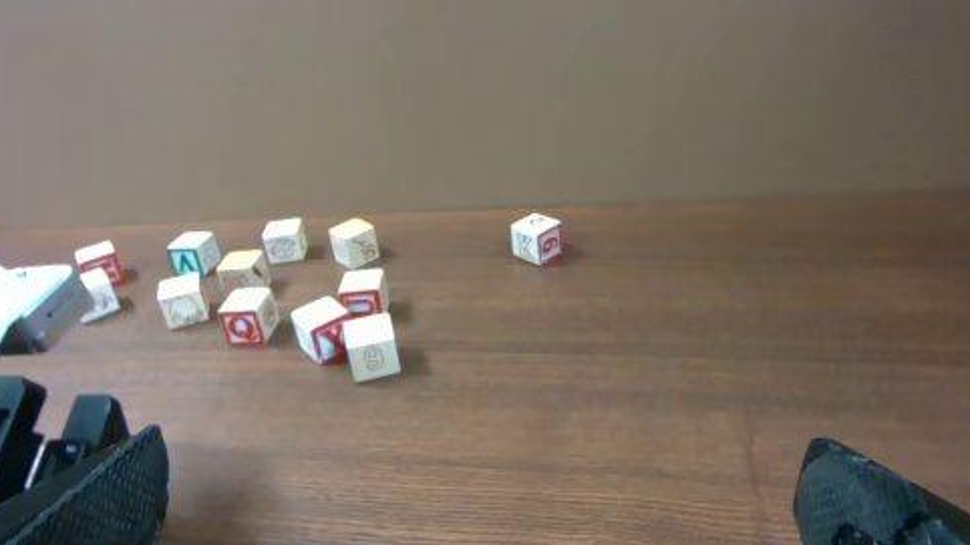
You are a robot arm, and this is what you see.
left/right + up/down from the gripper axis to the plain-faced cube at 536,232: 4.0 cm right, 14.7 cm down
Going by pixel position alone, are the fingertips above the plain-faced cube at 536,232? no
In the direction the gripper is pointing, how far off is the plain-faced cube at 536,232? around 40.3 cm
